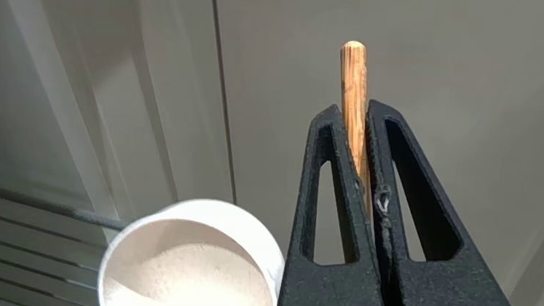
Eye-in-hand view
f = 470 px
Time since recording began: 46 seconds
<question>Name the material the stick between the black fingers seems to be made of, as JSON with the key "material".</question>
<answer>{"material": "wood"}</answer>
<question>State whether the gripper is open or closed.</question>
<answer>Closed, around a stick.</answer>
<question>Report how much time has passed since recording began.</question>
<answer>46 seconds have passed since recording began.</answer>
<question>Please compare pixel column 215, row 45 and pixel column 300, row 4 and say which is nearer to the camera.</question>
<answer>Pixel column 300, row 4</answer>
<question>Quick one: pixel column 484, row 56 or pixel column 451, row 154, which is farther out from the camera?</question>
<answer>Pixel column 451, row 154</answer>
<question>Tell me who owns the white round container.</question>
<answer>Can't tell from the photo.</answer>
<question>Quick one: pixel column 272, row 40 or pixel column 540, row 68, which is farther out from the camera?</question>
<answer>Pixel column 272, row 40</answer>
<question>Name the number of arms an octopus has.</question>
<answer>Eight arms.</answer>
<question>Could you figure out which of pixel column 389, row 36 and the spot at column 190, row 282 is farther away?</question>
<answer>The spot at column 190, row 282</answer>
